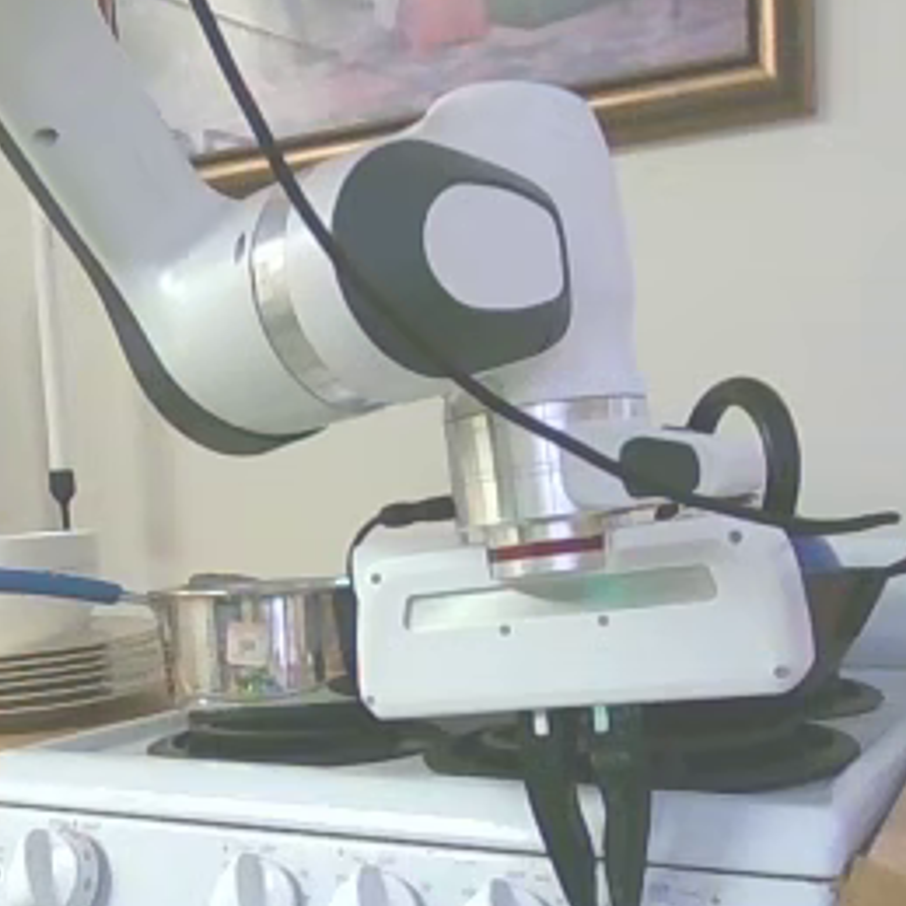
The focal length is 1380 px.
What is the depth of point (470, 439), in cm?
56.3
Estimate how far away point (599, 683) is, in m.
0.57
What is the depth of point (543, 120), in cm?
54.2
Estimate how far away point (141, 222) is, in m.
0.54
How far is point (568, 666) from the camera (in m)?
0.58
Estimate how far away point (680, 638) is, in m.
0.55
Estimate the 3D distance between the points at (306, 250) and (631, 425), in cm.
15.4
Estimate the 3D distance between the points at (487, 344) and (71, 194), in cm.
17.2
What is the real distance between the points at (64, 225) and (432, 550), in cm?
20.0
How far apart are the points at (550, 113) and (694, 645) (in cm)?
21.7
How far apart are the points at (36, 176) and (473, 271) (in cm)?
17.6
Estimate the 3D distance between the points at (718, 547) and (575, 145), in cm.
16.9
